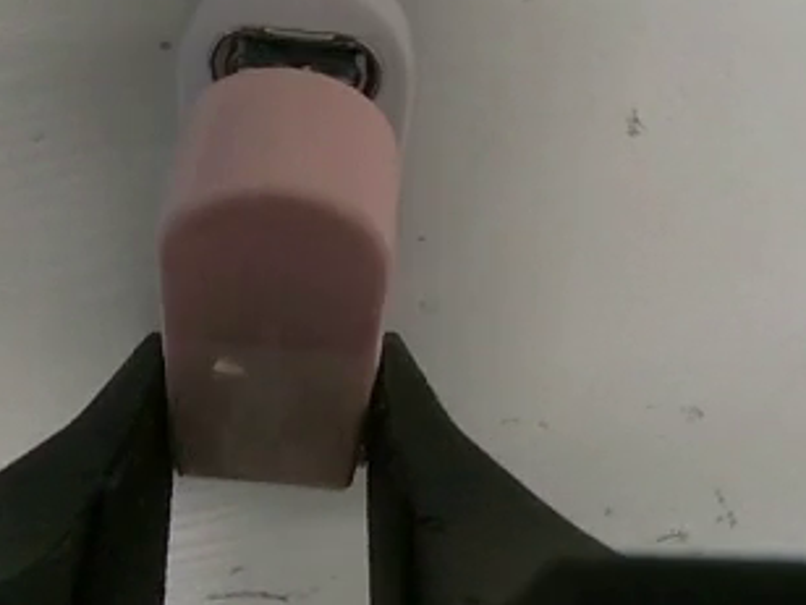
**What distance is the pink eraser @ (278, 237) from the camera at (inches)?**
About 4.2 in

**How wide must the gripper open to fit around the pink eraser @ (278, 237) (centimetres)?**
About 2.5 cm

